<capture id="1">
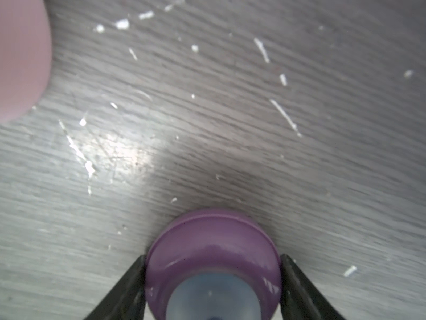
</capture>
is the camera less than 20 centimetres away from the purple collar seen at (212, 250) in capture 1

yes

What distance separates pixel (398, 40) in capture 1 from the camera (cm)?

roughly 6.8 centimetres

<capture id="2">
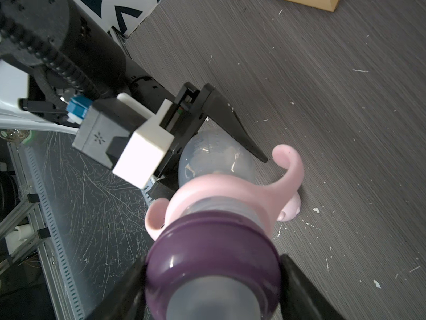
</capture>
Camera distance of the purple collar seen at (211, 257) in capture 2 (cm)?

roughly 7.3 centimetres

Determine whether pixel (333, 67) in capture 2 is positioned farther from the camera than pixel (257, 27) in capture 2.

no

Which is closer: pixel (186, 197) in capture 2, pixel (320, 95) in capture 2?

pixel (186, 197) in capture 2

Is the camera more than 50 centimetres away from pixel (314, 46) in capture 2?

no

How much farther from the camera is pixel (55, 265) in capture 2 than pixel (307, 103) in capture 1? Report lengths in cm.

49.2 centimetres

